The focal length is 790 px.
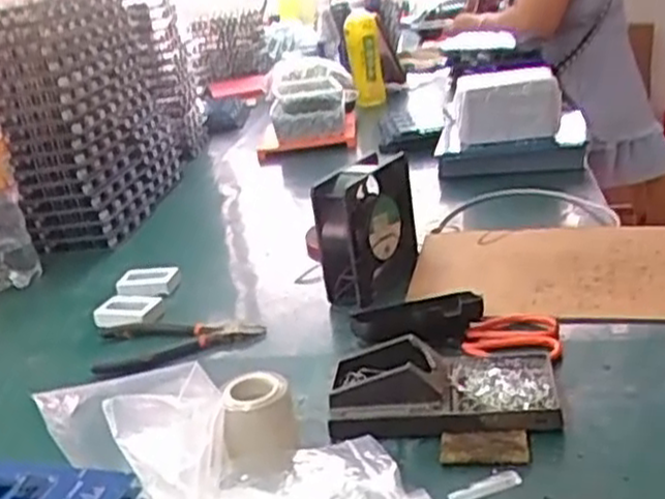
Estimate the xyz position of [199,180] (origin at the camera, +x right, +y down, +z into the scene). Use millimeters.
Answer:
(-235, -121, 1391)

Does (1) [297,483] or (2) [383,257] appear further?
(2) [383,257]

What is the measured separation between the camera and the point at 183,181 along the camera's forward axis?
51.13 inches

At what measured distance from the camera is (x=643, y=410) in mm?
538

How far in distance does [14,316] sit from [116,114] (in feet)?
1.159

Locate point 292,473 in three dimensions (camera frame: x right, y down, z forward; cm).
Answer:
(-2.5, 13.7, 48.5)

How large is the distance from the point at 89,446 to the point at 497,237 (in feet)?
1.494

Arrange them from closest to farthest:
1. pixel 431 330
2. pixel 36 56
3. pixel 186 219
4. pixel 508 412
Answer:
pixel 508 412, pixel 431 330, pixel 36 56, pixel 186 219

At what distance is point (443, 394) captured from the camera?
0.553 meters

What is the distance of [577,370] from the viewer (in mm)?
591

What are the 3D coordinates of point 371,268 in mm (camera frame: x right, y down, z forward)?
(38, 18, 759)

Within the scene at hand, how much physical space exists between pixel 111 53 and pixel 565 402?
2.782 ft

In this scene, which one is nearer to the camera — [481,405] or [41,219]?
[481,405]

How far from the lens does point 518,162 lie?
3.385 feet

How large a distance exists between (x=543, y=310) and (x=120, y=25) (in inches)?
32.08

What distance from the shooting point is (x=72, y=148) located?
977 mm

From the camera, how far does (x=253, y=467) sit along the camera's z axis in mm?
505

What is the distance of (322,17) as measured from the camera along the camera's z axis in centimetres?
228.2

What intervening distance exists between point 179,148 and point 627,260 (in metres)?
0.842

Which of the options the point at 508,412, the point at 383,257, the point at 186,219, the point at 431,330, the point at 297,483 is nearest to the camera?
the point at 297,483

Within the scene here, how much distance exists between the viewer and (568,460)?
1.658 ft

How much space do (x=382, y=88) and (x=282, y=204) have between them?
36.1 cm
